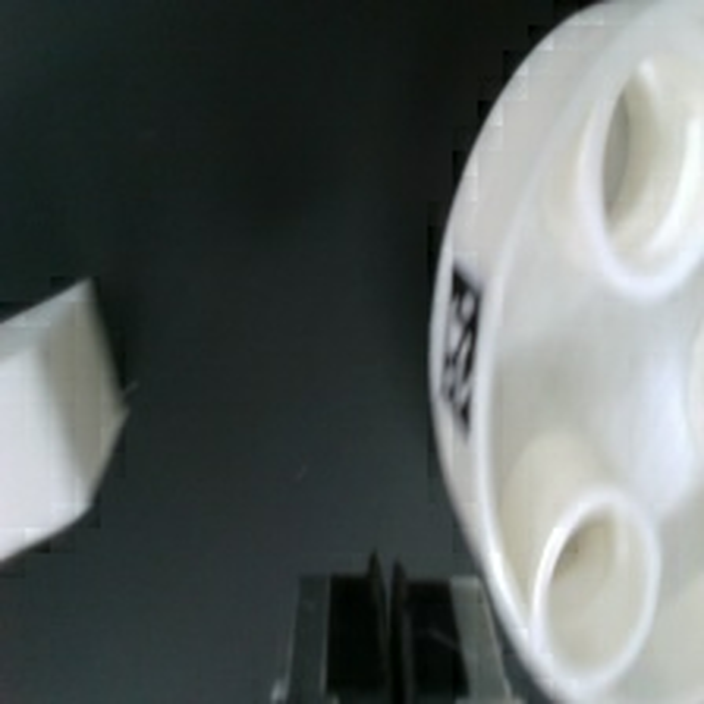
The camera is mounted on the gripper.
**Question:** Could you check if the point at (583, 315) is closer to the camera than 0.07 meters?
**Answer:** no

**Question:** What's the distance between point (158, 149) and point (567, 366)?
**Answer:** ~0.116 meters

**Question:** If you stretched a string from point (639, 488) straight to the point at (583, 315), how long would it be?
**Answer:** ~0.040 meters

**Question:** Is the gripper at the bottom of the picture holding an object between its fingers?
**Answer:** No, the gripper does not appear to be holding anything.

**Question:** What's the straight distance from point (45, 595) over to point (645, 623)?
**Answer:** ~0.167 meters

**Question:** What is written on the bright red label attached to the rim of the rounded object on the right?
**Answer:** The label is black and white, not red.

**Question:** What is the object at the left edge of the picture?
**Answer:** It is a white, angular block-like piece, only partly in view.

